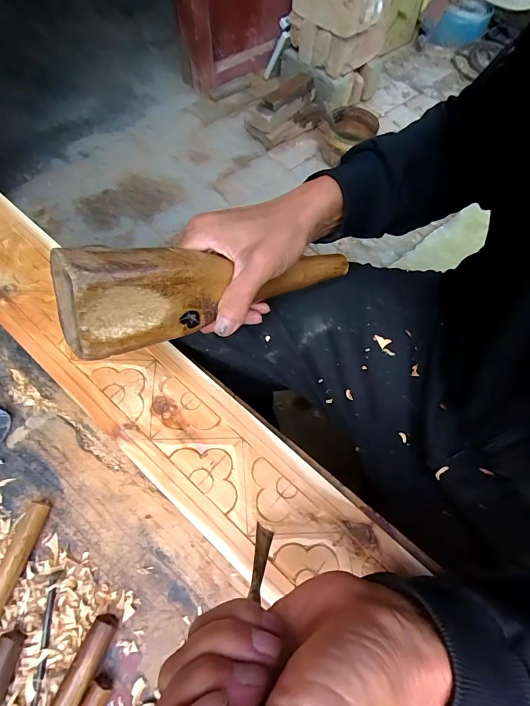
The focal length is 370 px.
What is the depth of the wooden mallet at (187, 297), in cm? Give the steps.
Edge pixels: (51, 273), (347, 273)
Real size: about 24.1 cm
Size in pixels = 347 - 51 = 296 px
Depth = focal length * real size / size in pixels = 370 * 24.1 / 296 = 30.1 cm
